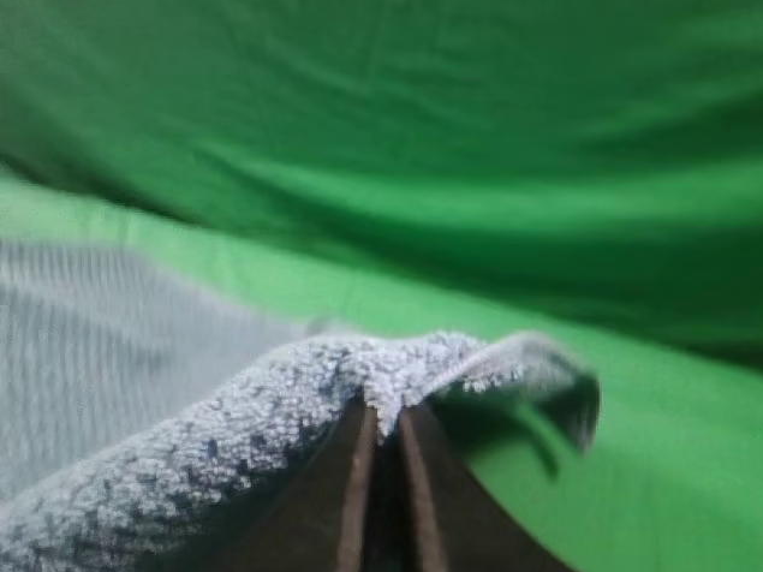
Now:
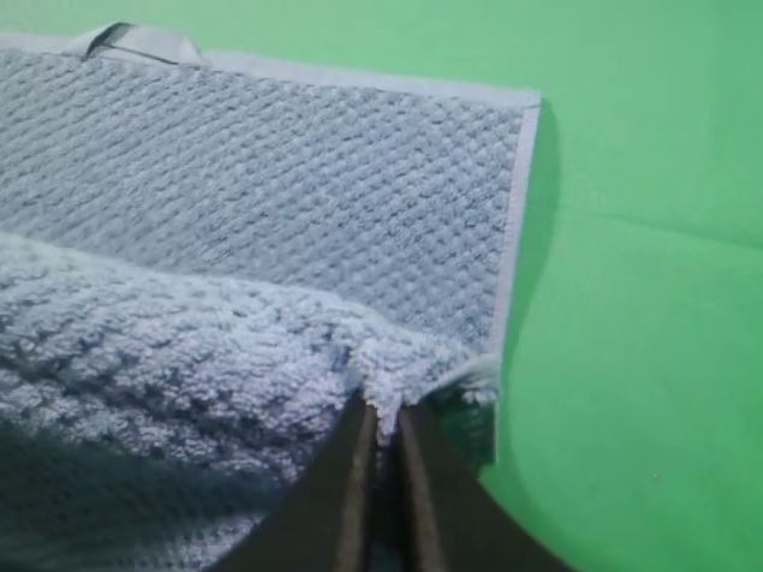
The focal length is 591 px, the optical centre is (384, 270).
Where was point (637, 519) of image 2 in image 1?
out of view
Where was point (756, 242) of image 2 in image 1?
out of view
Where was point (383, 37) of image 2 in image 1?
out of view
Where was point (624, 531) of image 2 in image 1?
out of view
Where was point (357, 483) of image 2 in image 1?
on the gripper
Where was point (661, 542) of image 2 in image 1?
out of view
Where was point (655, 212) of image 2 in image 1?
out of view
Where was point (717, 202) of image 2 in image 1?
out of view
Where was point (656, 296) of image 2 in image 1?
out of view
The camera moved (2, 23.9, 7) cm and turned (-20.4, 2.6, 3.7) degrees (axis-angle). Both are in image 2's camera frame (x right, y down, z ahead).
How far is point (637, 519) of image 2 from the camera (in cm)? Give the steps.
Match in image 1: out of view, so can't triangulate
Depth by eye ≈ 24.5 cm
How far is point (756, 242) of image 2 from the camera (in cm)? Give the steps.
Match in image 1: out of view, so can't triangulate
Depth by eye ≈ 26.8 cm
